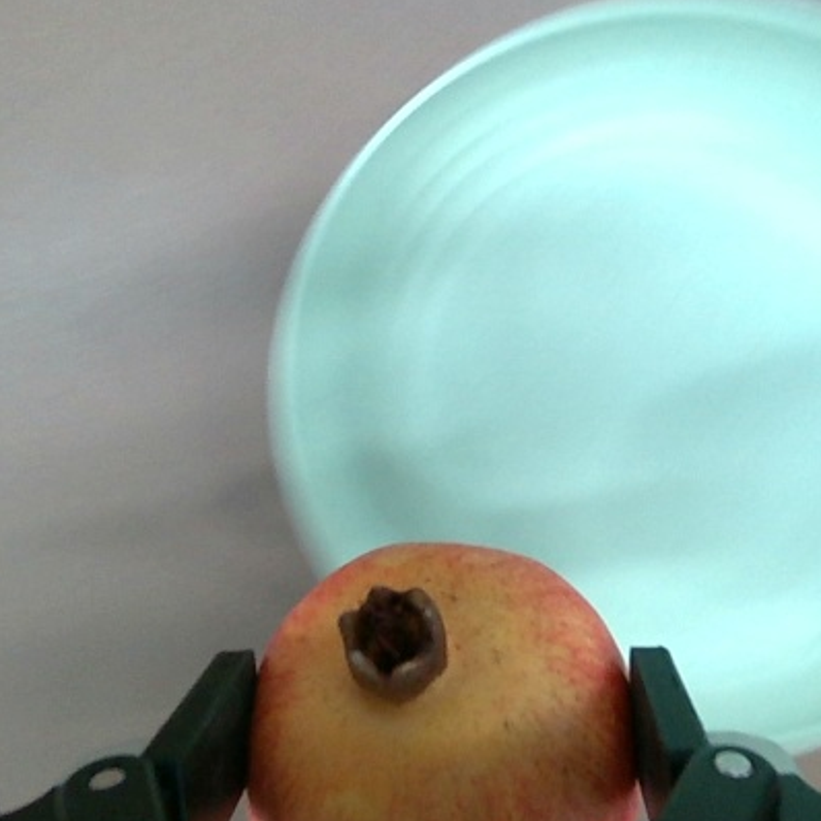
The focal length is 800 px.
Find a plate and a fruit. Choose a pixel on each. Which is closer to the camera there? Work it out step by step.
Plate: pixel (700, 306), depth ≈ 23.3 cm
Fruit: pixel (475, 760), depth ≈ 11.9 cm
Depths: 11.9 < 23.3
Closer: fruit
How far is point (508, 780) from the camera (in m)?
0.118
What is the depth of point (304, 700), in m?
0.130
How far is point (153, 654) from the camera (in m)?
0.305
